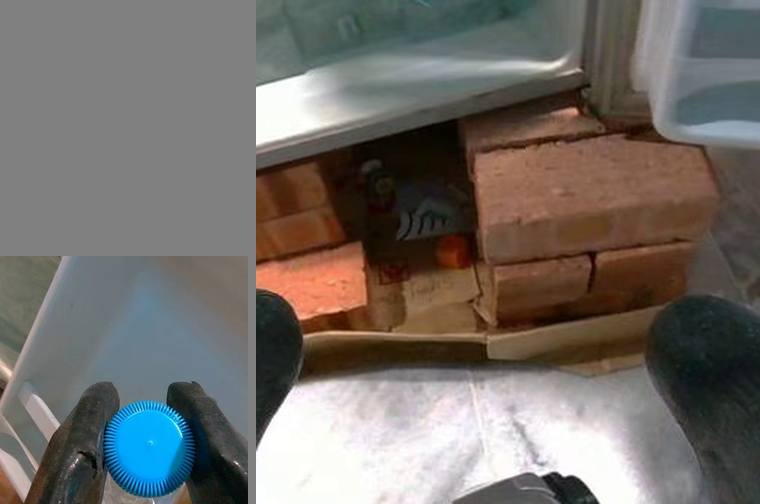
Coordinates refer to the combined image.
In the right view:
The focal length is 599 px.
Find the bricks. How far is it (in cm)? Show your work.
Pixel: (592, 200)
Endpoints: (478, 210), (715, 182)
Size in pixels = √((715 − 478)² + (210 − 182)²) = 239 px
True size ≈ 21.0 cm
Distance from the camera = focal length × true size ÷ size in pixels = 599 × 21.0 ÷ 239 = 52.6 cm
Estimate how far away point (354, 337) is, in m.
0.644
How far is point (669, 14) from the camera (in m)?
0.375
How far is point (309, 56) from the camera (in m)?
0.594
